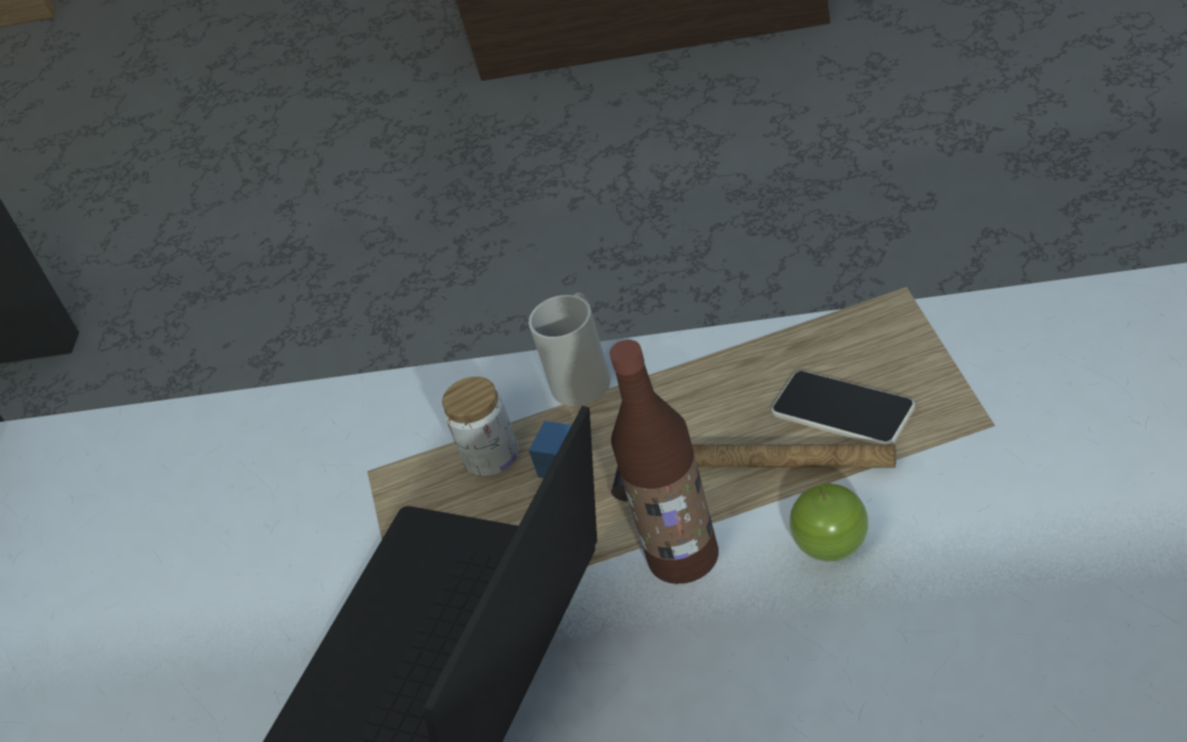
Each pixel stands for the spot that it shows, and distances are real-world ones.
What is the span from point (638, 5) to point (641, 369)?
2.075 meters

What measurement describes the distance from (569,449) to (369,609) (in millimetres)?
336

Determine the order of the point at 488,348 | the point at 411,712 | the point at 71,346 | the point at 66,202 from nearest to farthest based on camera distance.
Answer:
the point at 411,712, the point at 488,348, the point at 71,346, the point at 66,202

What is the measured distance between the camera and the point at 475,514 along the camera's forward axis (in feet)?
6.083

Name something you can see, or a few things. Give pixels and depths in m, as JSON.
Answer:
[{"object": "jar", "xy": [479, 426], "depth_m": 1.831}, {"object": "laptop", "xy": [432, 608], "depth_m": 1.753}]

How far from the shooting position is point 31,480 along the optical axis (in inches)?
81.00

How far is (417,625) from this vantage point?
5.716 ft

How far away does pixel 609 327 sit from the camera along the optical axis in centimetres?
296.9

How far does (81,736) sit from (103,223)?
200.0 cm

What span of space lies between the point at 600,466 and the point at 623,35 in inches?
73.07

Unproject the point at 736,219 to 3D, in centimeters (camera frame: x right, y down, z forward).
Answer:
(26.7, -28.2, 310.7)

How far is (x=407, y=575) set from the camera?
1.795m

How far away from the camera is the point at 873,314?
76.48 inches

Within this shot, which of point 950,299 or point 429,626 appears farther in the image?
point 950,299

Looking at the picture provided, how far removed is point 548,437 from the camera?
1.850 m

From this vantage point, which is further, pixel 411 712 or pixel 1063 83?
pixel 1063 83

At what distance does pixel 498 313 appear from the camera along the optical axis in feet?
10.054

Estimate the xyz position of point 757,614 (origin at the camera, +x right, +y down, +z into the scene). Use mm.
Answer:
(164, 244, 1674)
